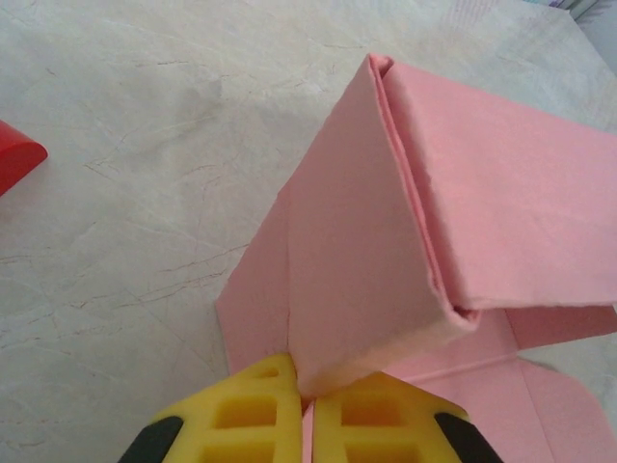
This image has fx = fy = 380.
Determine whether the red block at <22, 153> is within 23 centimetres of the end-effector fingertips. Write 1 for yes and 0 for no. 1
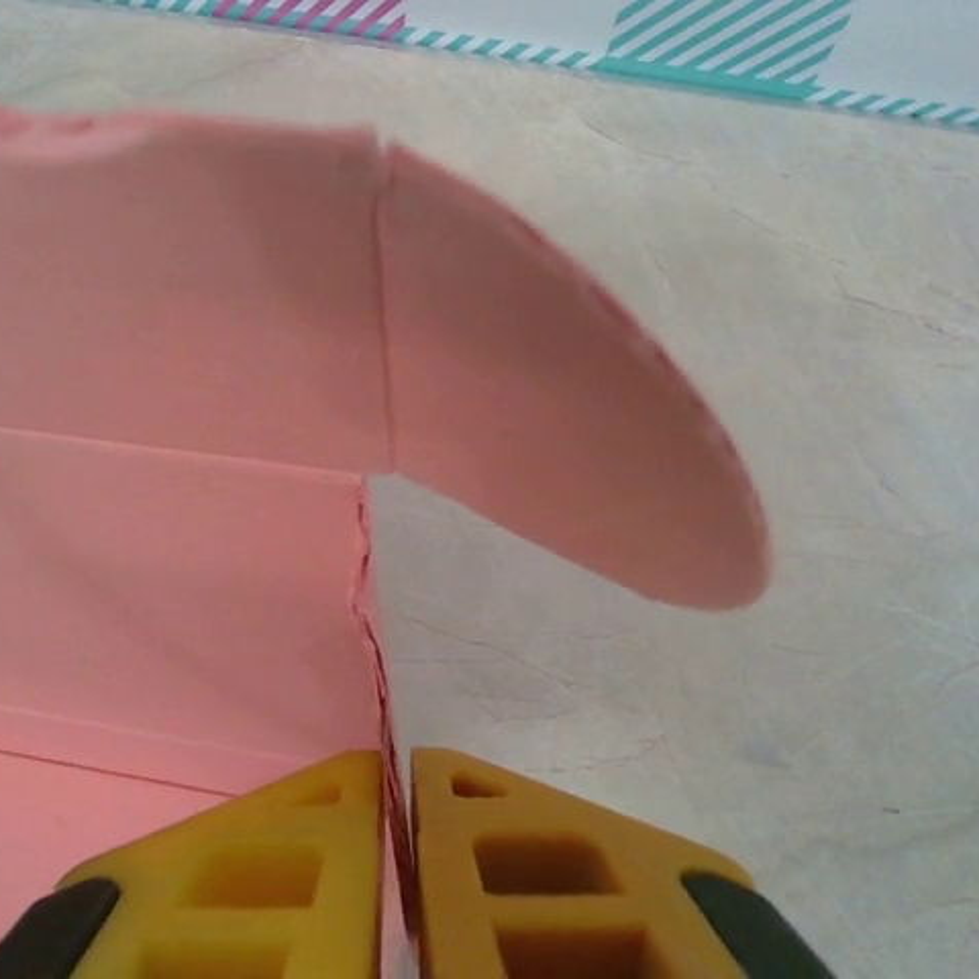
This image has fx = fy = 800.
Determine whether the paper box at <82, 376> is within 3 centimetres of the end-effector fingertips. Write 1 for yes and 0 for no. 0
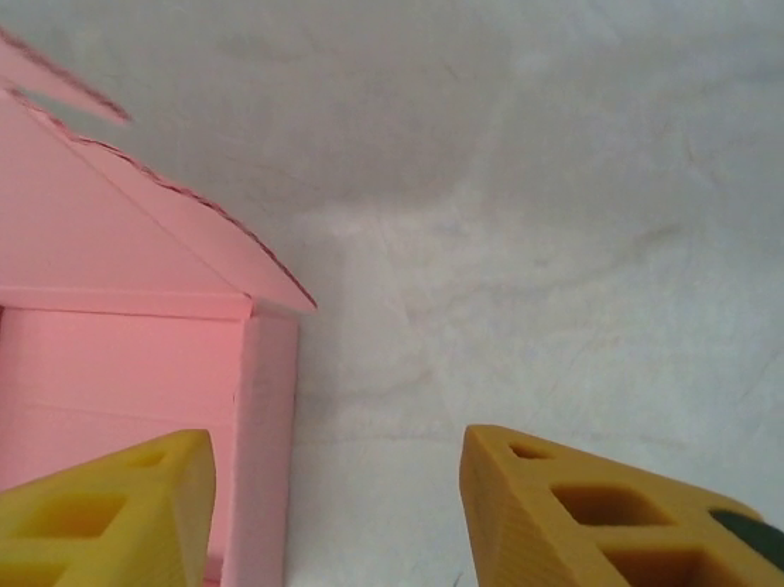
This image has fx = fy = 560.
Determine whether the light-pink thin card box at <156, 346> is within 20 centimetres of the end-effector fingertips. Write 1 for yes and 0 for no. 1
